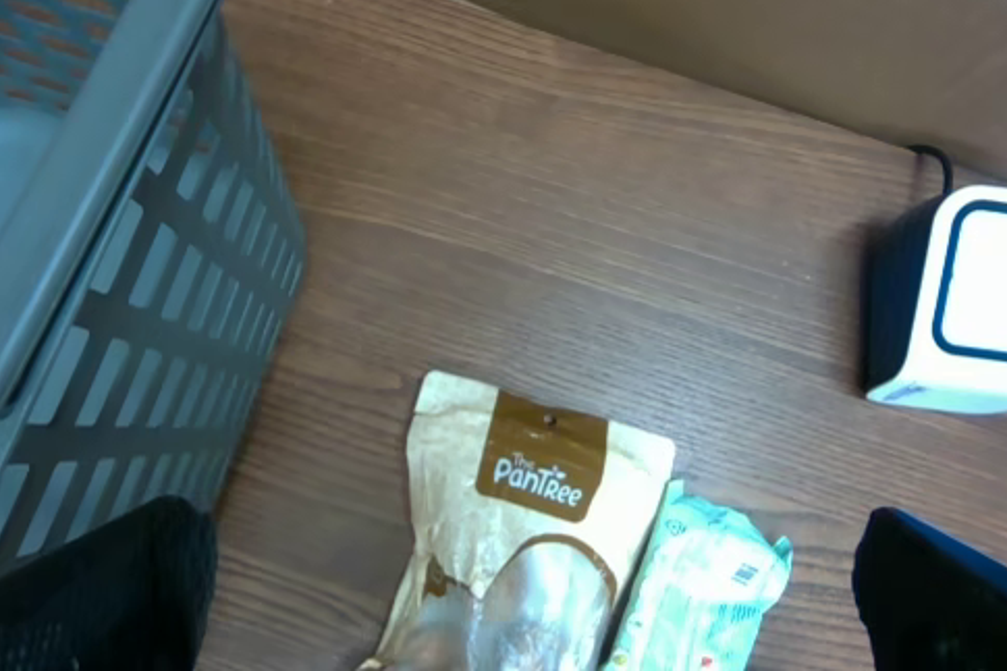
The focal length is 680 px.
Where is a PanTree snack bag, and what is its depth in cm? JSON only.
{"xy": [538, 476], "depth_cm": 36.8}
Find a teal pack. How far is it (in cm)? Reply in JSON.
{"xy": [715, 574], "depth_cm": 37.3}
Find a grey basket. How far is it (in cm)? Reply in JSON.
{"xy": [86, 237], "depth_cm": 14.9}
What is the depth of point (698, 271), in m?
0.433
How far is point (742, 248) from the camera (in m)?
0.438
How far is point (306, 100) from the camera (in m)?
0.443
